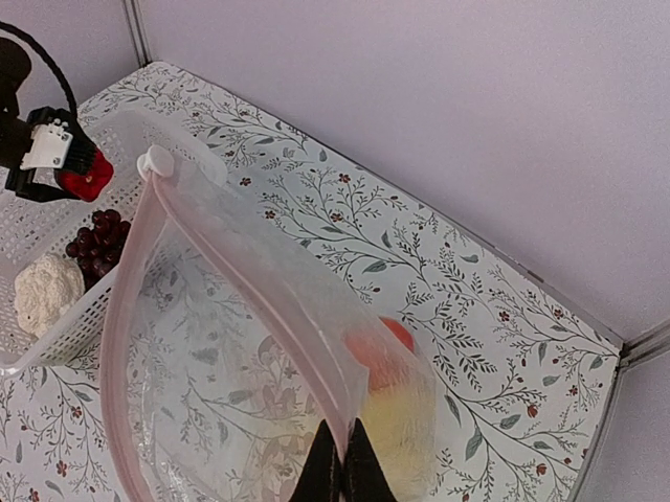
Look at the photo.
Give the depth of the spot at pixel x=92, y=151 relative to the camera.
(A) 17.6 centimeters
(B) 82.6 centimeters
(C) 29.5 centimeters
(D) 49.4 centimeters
C
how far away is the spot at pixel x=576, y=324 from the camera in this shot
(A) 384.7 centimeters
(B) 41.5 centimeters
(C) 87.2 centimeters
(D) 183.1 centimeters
B
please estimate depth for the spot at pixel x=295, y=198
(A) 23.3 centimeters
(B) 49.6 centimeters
B
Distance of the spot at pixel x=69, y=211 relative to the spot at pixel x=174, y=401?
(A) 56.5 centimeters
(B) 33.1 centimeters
B
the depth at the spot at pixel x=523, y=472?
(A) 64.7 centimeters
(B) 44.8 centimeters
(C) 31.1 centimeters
C
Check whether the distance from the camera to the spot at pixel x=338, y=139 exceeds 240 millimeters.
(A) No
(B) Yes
B
